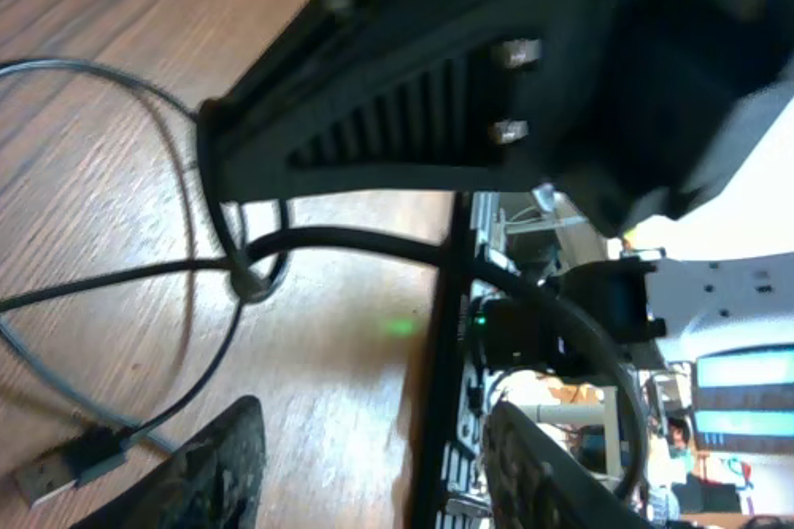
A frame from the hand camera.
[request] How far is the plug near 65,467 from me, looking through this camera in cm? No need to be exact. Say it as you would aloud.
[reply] seventeen centimetres
